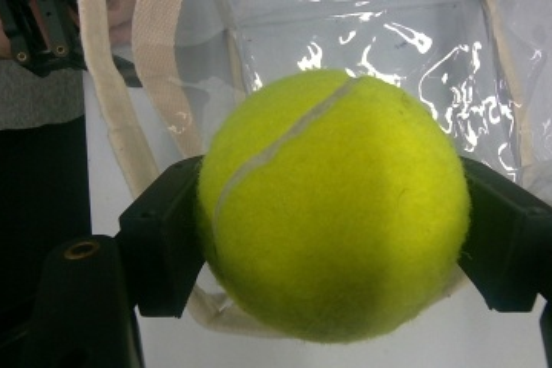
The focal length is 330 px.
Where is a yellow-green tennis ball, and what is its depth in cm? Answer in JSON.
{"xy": [333, 204], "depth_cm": 6.9}
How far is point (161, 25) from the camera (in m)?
0.165
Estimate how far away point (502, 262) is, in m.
0.077
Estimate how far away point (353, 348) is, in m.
0.287
